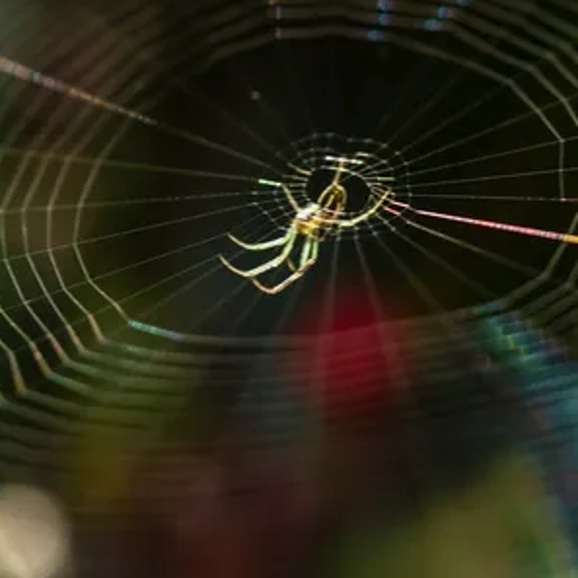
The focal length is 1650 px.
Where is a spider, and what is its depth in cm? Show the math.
Location: (306, 230)
Edge pixels: (250, 279), (390, 189)
Apparent size = sqrt((390 - 250)^2 + (279 - 189)^2) = 166 px
Physical size ≈ 1.8 cm
Distance = focal length * physical size / apparent size = 1650 * 1.8 / 166 = 17.9 cm
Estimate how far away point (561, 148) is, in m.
0.156
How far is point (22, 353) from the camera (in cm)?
15.2
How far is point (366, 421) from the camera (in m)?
0.147
